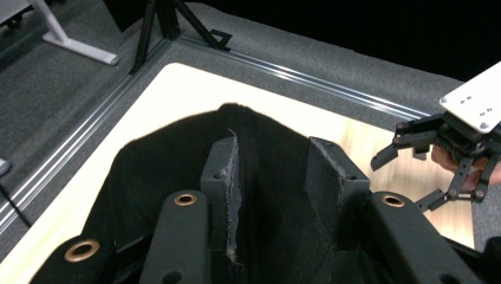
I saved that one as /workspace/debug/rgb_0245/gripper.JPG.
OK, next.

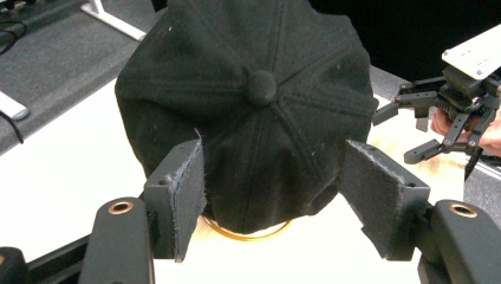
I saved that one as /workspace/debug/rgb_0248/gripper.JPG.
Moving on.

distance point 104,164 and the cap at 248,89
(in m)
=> 0.3 metres
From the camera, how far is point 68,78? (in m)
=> 1.3 metres
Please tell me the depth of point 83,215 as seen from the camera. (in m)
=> 0.3 metres
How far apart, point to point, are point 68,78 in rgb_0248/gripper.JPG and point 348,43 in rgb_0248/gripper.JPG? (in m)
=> 1.5 metres
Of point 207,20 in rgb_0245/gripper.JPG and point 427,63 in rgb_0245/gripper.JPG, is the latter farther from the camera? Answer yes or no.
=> No
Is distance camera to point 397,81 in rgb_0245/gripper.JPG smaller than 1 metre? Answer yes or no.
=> No
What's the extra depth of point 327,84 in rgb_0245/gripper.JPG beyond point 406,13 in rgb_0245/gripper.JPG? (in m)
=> 0.3 metres
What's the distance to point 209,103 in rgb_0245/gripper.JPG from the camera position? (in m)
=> 0.5 metres
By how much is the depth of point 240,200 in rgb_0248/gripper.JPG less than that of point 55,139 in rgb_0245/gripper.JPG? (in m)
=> 1.0 metres
